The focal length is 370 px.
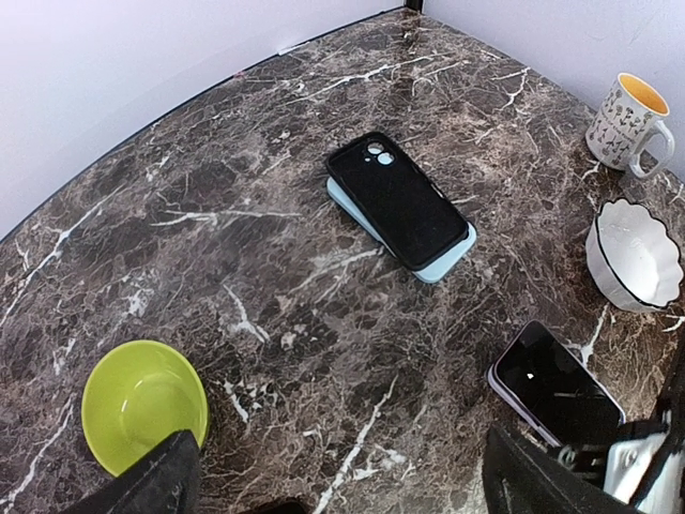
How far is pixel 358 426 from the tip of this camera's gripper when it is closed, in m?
0.20

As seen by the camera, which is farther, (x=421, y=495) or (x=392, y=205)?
(x=392, y=205)

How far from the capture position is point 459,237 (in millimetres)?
326

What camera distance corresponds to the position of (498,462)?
0.08 meters

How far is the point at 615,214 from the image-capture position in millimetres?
340

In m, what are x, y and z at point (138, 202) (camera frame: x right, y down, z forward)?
(-0.232, -0.066, 0.391)

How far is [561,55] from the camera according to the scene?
0.53 m

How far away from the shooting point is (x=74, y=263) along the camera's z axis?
0.35 metres

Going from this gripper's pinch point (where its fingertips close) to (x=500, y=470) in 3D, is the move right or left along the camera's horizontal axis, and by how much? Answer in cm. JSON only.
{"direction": "right", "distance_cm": 4.2}

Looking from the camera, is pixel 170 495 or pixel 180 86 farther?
pixel 180 86

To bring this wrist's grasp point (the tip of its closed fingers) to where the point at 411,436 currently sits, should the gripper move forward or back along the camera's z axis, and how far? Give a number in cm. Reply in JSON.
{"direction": "forward", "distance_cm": 17.8}

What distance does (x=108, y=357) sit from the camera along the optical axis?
25.2 centimetres

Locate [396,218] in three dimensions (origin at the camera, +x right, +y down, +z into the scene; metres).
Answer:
(0.059, -0.037, 0.341)

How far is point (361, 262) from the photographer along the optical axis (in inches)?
13.75

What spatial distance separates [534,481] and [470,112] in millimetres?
494

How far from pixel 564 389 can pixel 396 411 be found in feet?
0.51

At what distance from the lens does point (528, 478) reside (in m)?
0.07

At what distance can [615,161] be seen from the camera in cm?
39.9

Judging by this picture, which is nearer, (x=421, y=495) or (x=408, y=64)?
(x=421, y=495)

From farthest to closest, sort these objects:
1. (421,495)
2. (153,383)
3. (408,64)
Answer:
(408,64) → (153,383) → (421,495)

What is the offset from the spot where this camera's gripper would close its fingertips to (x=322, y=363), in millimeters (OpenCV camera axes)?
(-12, 35, 211)

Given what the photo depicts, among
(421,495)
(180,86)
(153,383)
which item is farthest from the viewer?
(180,86)

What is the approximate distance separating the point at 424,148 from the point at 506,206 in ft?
0.40

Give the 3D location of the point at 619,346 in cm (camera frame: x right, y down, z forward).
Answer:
(29.8, 9.1, 29.6)

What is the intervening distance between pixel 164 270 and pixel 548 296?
1.282 ft

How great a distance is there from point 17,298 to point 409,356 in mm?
453

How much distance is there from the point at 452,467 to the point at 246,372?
19.1cm
